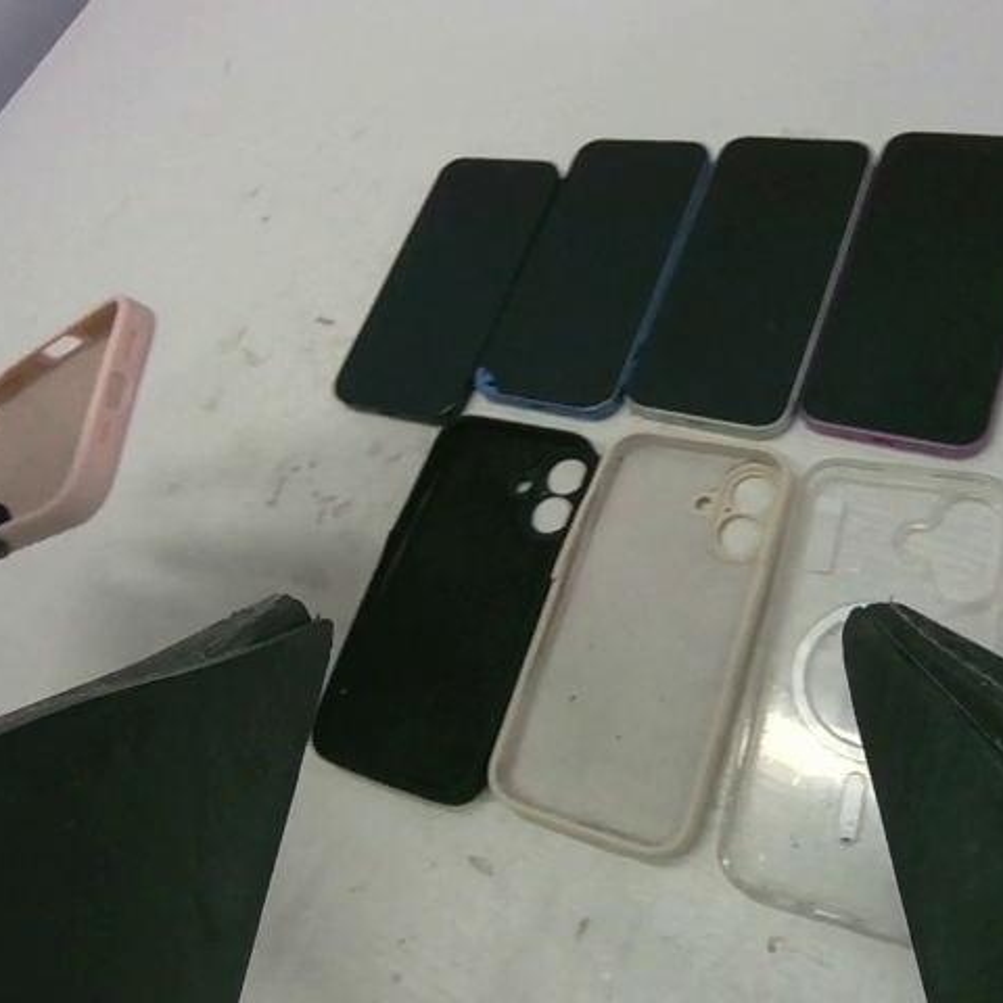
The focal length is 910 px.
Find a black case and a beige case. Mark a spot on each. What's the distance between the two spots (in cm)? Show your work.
Black case: at (431, 659), depth ≈ 35.1 cm
Beige case: at (621, 711), depth ≈ 32.1 cm
Gap across the image ≈ 7.4 cm
Depth gap = 35.1 - 32.1 = 3.0 cm
Straight-line distance = sqrt(gap across the image^2 + depth gap^2) = sqrt(7.4^2 + 3.0^2) = 8.0 cm
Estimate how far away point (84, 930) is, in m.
0.081
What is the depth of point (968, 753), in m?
0.102
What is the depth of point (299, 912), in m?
0.327
